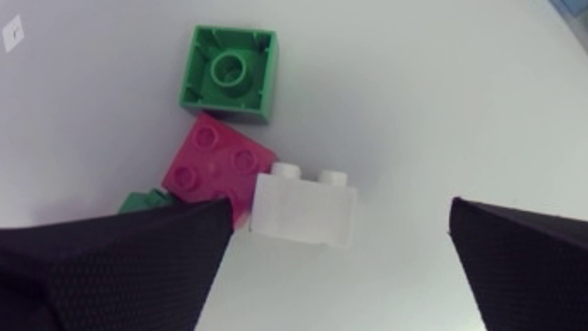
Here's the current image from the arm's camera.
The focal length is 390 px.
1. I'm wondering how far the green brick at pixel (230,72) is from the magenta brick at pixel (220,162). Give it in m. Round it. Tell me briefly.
That's roughly 0.04 metres.
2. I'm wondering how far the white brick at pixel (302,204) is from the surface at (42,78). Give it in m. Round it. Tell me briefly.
That's roughly 0.15 metres.
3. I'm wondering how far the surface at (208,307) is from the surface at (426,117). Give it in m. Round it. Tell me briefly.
That's roughly 0.12 metres.
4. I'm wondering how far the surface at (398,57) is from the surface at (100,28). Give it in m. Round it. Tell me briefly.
That's roughly 0.14 metres.
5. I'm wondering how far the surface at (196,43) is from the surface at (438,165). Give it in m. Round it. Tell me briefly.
That's roughly 0.11 metres.
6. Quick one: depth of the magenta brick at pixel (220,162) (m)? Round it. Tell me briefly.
It's 0.14 metres away.
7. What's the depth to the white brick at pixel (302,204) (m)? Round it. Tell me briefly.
Somewhere near 0.12 metres.
